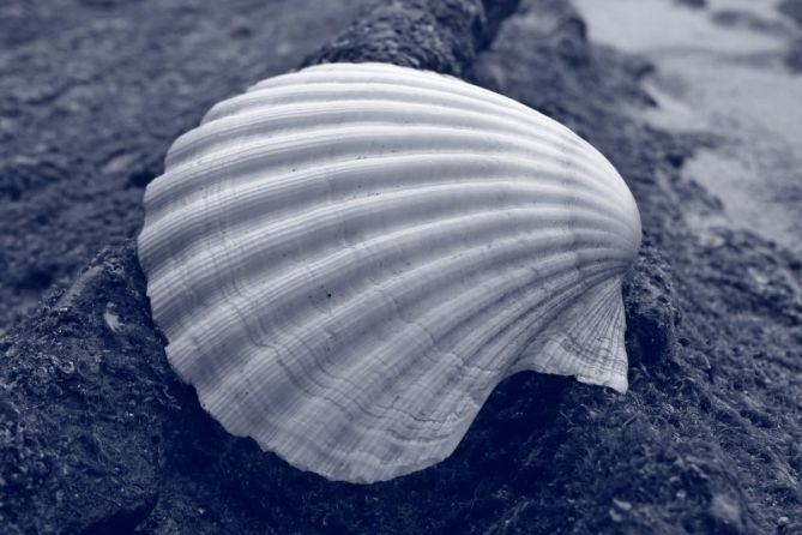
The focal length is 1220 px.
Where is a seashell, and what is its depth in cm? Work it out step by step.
Position in the image: (380, 262)
Edges: (150, 280), (639, 244)
Size in pixels = √((639 − 150)² + (280 − 244)²) = 490 px
True size ≈ 10.5 cm
Depth = focal length × true size / size in pixels = 1220 × 10.5 / 490 = 26.1 cm
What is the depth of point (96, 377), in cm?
26.4
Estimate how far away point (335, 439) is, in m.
0.252
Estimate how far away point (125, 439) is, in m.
0.260
